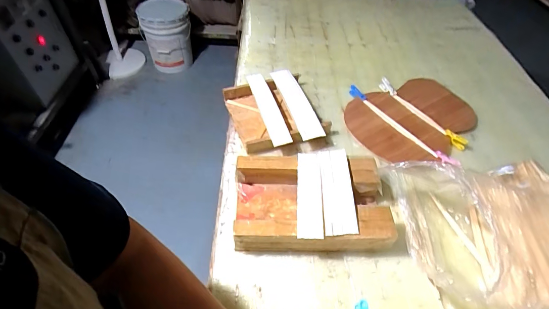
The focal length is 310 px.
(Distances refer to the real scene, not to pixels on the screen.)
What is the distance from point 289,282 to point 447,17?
3.476 feet

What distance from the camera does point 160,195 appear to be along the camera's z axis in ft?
6.91

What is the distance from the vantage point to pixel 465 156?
27.55 inches

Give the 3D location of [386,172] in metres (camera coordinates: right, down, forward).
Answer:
(0.198, 0.032, 0.553)

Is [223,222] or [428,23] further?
[428,23]

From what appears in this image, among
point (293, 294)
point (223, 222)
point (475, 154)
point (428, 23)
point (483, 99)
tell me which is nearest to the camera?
point (293, 294)

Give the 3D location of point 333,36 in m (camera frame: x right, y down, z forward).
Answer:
(0.187, -0.374, 0.999)

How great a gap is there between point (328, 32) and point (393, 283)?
0.77 meters

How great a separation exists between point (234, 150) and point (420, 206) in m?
0.40

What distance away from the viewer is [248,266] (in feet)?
1.77

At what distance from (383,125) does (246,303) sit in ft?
1.63

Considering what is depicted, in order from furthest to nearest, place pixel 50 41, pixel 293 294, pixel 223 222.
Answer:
pixel 50 41
pixel 223 222
pixel 293 294

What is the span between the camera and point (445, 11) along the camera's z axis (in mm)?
1109

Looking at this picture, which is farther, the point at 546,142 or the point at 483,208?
the point at 546,142

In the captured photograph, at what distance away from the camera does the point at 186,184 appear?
209.6 cm

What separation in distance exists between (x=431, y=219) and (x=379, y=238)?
0.14 meters

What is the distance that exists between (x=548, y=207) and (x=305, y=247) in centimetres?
39.5

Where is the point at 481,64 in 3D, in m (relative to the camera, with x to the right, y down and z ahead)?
(0.588, -0.255, 0.896)

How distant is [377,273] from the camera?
0.54 meters

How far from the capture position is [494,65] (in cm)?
88.5

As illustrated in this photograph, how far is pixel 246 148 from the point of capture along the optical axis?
0.68 m

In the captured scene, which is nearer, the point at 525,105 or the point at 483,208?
the point at 483,208

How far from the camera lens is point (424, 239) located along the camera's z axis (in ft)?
1.79
